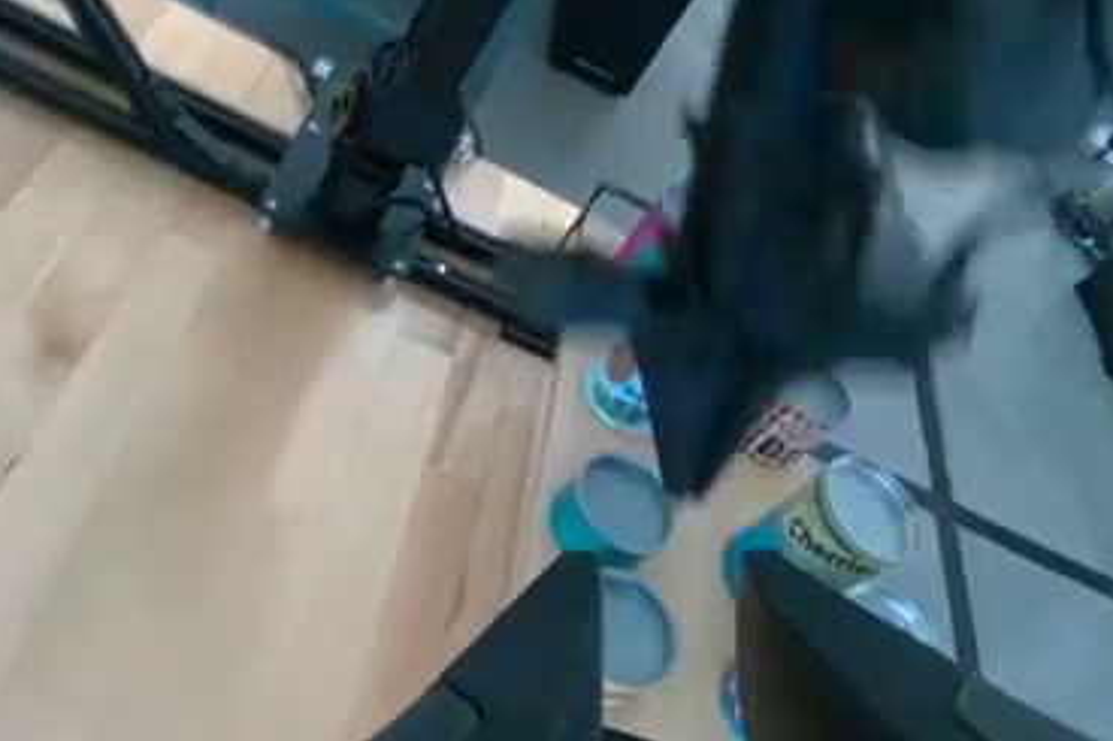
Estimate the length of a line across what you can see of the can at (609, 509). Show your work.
Physical size ≈ 6.6 cm
Edge pixels: (562, 493), (670, 531)
Size in pixels = sqrt((670 - 562)^2 + (531 - 493)^2) = 114 px
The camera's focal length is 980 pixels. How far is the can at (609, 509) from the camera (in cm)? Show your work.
Distance = focal length * physical size / size in pixels = 980 * 6.6 / 114 = 56.7 cm
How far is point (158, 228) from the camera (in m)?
0.716
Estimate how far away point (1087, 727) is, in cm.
235.2
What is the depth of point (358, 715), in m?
0.592
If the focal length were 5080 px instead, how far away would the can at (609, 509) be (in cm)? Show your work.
Distance = focal length * physical size / size in pixels = 5080 * 6.6 / 114 = 294.1 cm
